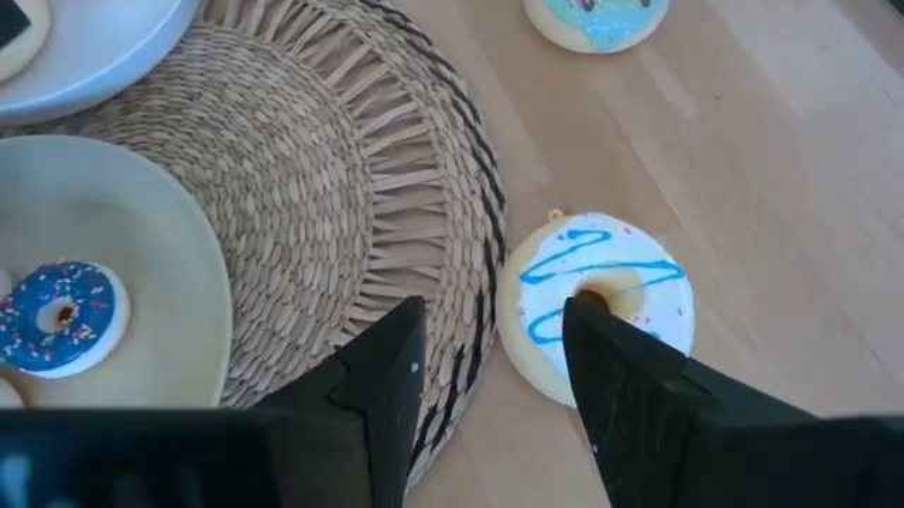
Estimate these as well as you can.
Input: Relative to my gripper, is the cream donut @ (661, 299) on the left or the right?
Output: Right.
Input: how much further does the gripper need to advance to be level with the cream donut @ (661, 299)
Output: 73 mm.
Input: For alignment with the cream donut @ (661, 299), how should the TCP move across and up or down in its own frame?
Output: Right 75 mm, then down 28 mm.
